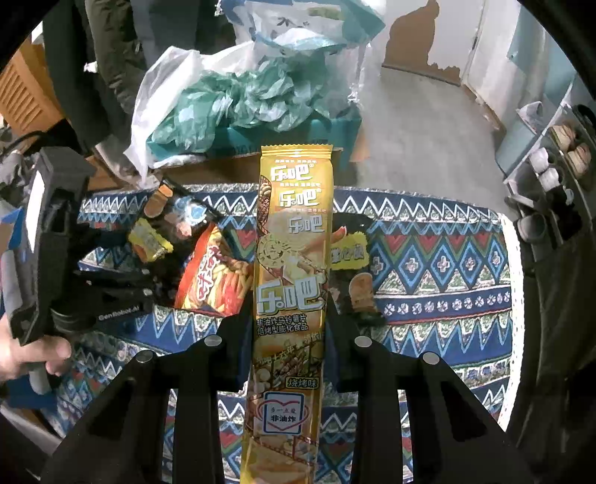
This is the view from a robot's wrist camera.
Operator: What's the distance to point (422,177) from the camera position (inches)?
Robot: Point (422,177) has a depth from the camera of 26.5 in.
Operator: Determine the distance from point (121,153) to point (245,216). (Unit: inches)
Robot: The Euclidean distance from point (121,153) to point (245,216) measures 25.1 in.
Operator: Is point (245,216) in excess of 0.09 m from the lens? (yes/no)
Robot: Yes
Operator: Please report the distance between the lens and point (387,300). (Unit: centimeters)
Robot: The camera sees point (387,300) at a depth of 19.5 cm.
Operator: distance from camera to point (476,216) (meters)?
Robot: From the viewpoint of this photo, point (476,216) is 0.190 m away.
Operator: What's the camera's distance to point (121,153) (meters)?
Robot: Point (121,153) sits 0.545 m from the camera.
